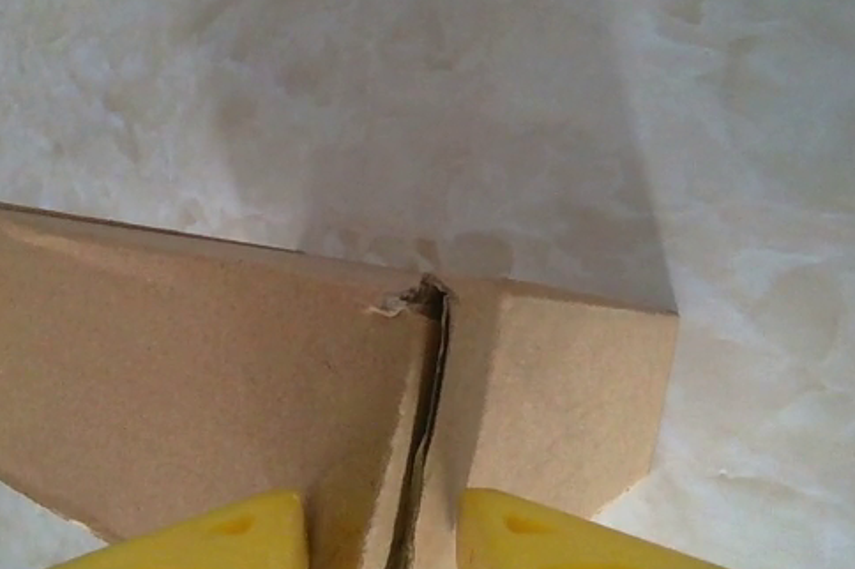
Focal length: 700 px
<question>in gripper frame, up/down to the box at column 168, row 361? Report lengths in centimeters.</question>
<answer>Up 0.8 centimetres.</answer>
<question>The box at column 168, row 361 — how far ahead of the fingertips along the approach axis? Report lengths in centimeters.</question>
<answer>2.6 centimetres.</answer>
<question>Whether the box at column 168, row 361 is to the gripper's right. (yes/no)</question>
<answer>No.</answer>
